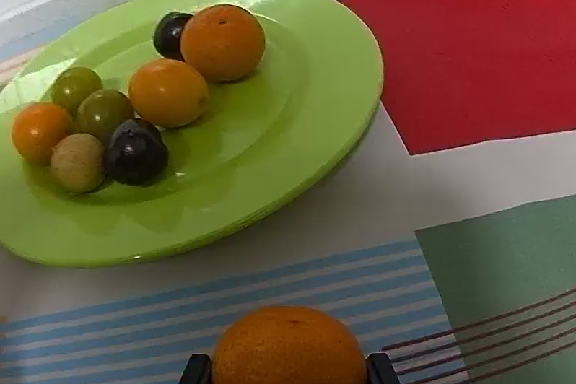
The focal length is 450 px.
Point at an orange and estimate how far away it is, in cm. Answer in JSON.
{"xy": [287, 367], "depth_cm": 10.2}
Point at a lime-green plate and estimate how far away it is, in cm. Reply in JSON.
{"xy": [271, 132], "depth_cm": 18.4}
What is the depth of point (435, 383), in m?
0.129
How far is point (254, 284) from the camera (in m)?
0.155
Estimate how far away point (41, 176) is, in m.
0.186
